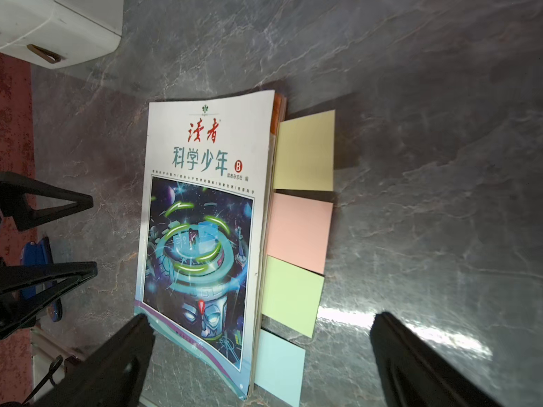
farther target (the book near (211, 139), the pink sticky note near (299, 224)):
the book
